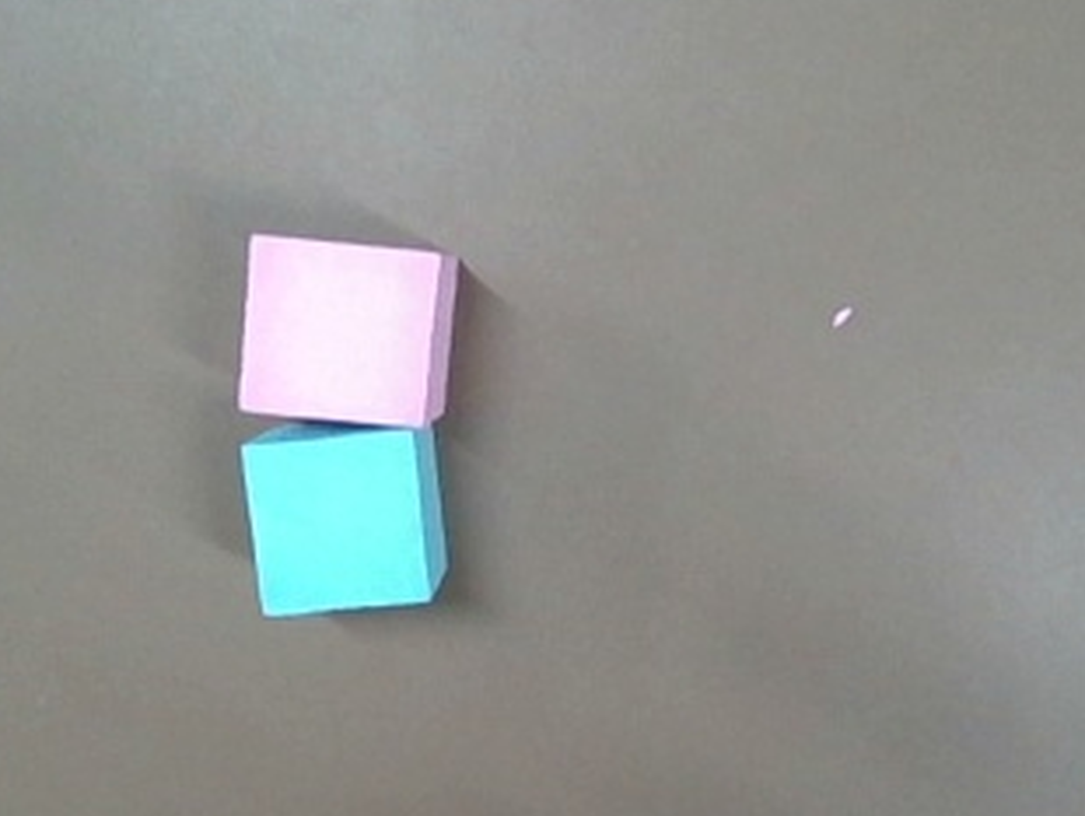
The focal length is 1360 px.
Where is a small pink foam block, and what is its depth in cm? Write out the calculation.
Position in the image: (348, 323)
Endpoints: (247, 324), (449, 340)
Span in the image = sqrt((449 - 247)^2 + (340 - 324)^2) = 203 px
True span: about 6.8 cm
Depth = focal length * true span / span in the image = 1360 * 6.8 / 203 = 45.6 cm
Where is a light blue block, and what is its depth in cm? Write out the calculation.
Position in the image: (348, 509)
Endpoints: (254, 523), (439, 507)
Span in the image = sqrt((439 - 254)^2 + (523 - 507)^2) = 186 px
True span: about 6.3 cm
Depth = focal length * true span / span in the image = 1360 * 6.3 / 186 = 46.1 cm
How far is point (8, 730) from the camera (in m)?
0.536
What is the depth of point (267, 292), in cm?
45.3
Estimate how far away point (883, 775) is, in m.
0.552
